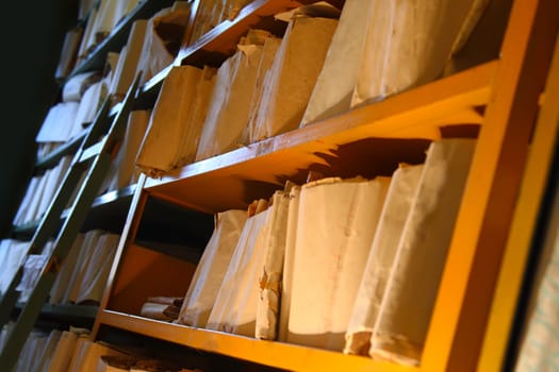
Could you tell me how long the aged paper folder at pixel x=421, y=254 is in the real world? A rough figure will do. The span of the aged paper folder at pixel x=421, y=254 along its longest direction is 35 centimeters.
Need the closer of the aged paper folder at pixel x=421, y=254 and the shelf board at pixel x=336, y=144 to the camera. Comparing the aged paper folder at pixel x=421, y=254 and the shelf board at pixel x=336, y=144, the smaller distance from the camera belongs to the aged paper folder.
